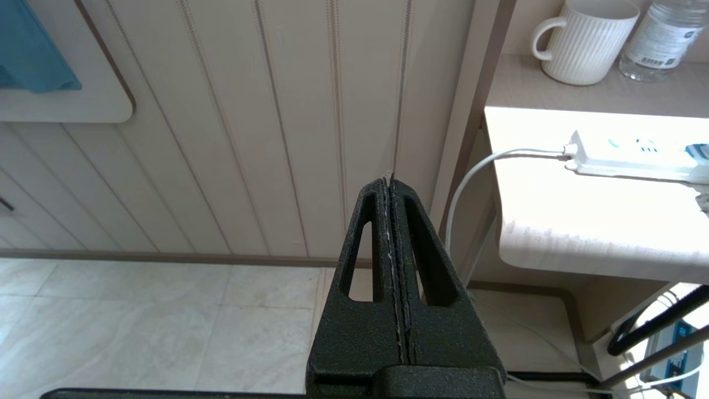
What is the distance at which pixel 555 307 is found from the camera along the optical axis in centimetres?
105.6

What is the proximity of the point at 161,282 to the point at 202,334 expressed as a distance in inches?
9.51

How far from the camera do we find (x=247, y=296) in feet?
3.605

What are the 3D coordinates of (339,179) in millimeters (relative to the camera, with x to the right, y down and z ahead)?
(-43, -61, 878)

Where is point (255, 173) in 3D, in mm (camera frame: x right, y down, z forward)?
(-246, -75, 869)

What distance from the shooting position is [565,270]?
1.280 feet

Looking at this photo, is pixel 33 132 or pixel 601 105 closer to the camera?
pixel 601 105

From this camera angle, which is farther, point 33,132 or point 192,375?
point 192,375

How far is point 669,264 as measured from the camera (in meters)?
0.363

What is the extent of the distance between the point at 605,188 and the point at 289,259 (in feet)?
3.034

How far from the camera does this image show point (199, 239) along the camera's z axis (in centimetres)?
108.7

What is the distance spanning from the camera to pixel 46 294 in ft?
3.697

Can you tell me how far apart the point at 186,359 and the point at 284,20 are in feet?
2.966

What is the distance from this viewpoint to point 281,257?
1.152m

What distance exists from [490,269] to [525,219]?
721mm

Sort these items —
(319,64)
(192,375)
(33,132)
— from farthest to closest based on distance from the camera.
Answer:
(192,375) → (33,132) → (319,64)

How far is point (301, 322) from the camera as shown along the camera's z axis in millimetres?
1046

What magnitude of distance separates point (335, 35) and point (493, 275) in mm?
817

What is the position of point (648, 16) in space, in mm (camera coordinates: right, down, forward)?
(402, -258, 488)

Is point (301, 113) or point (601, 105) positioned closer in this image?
point (601, 105)

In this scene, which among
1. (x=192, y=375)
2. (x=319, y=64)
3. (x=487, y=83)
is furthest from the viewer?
(x=192, y=375)

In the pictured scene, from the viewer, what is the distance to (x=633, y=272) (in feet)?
1.252

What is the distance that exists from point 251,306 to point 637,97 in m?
1.026
